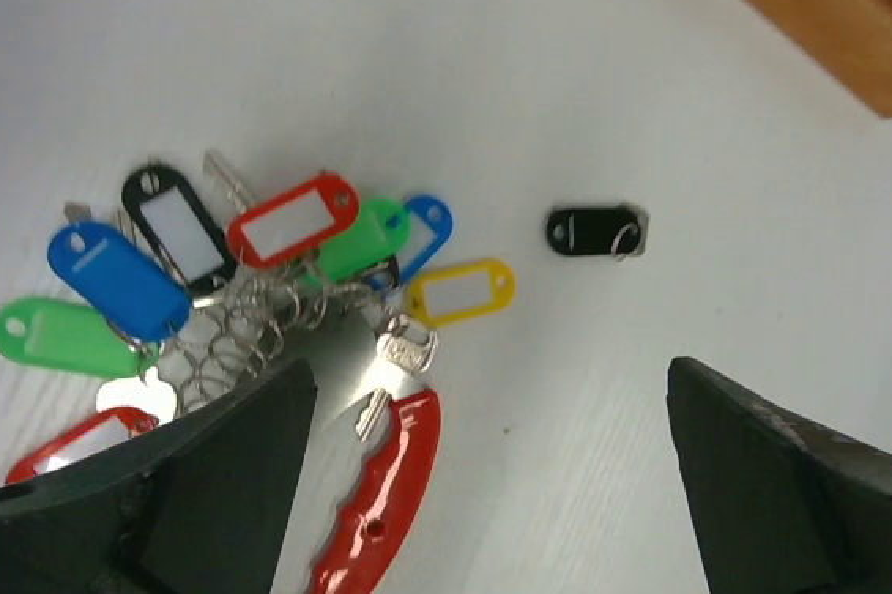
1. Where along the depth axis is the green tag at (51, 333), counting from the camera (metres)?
About 0.196 metres.
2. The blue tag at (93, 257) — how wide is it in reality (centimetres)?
Maybe 2.2 centimetres.
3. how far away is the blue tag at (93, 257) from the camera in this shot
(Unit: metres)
It's about 0.197 metres away.
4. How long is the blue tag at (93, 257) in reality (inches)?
Maybe 1.9 inches.
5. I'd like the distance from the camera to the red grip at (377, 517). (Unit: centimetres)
Estimated at 24.4 centimetres.
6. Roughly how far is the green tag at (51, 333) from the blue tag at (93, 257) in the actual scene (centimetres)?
They're about 2.8 centimetres apart.
